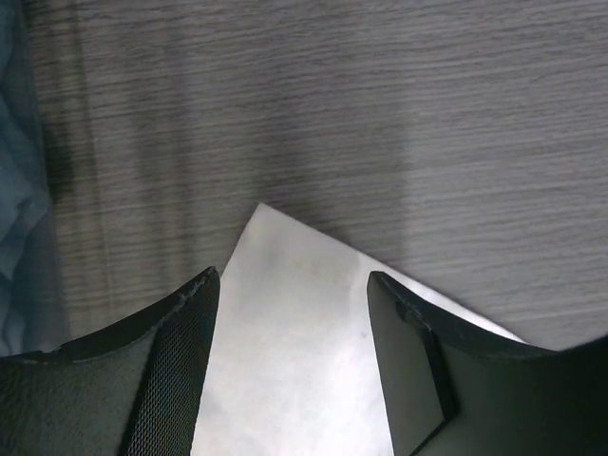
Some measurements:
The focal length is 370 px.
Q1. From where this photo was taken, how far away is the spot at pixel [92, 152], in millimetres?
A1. The spot at pixel [92, 152] sits about 161 millimetres away.

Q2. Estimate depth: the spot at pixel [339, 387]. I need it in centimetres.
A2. That's 18.0 centimetres.

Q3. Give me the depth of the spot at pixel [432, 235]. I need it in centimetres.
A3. That's 16.7 centimetres.

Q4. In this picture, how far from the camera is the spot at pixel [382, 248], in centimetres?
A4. Estimated at 16.8 centimetres.

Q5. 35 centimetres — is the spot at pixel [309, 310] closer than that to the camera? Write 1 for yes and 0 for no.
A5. 1

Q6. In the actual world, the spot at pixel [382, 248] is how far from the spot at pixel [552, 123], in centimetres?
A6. 8.9 centimetres or so.

